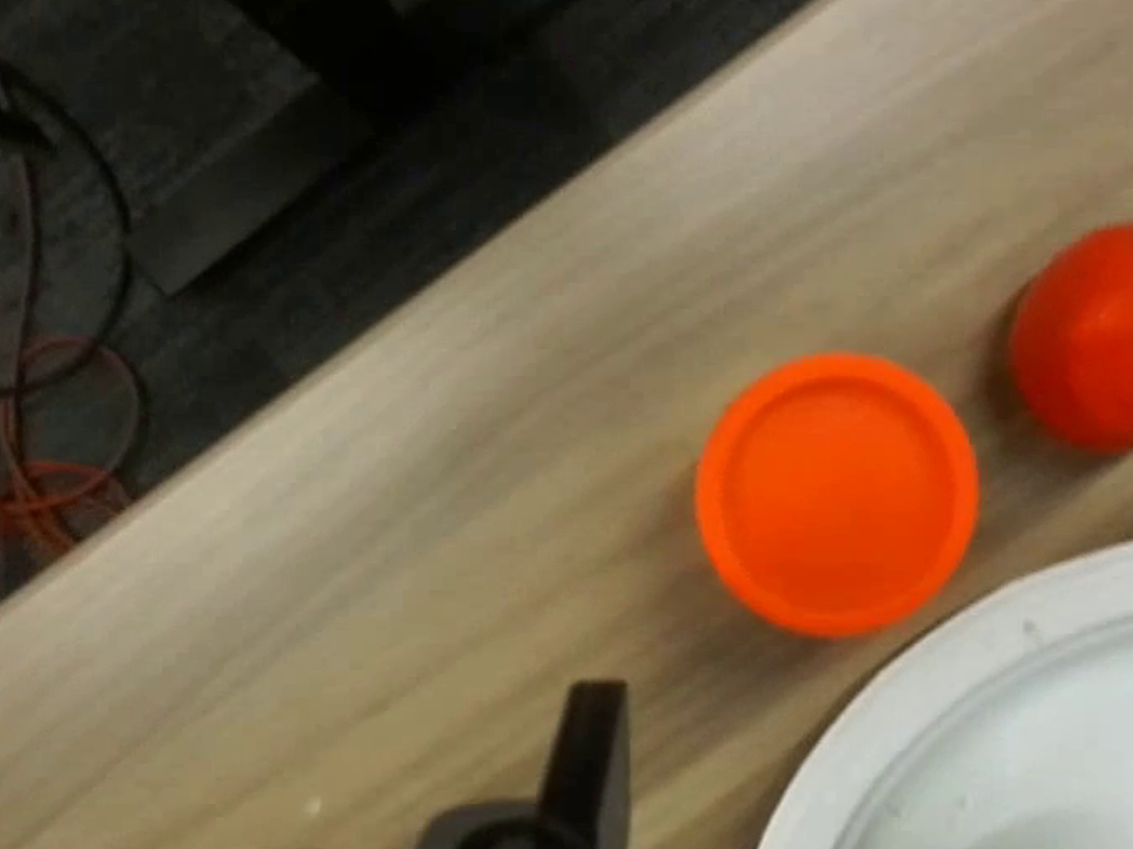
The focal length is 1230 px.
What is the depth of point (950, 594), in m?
0.284
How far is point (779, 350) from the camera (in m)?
0.269
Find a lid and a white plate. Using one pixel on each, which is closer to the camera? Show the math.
Lid: at (838, 460), depth ≈ 22.2 cm
White plate: at (1053, 747), depth ≈ 29.3 cm
Comparison: 22.2 < 29.3
Closer: lid
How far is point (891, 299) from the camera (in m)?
0.270
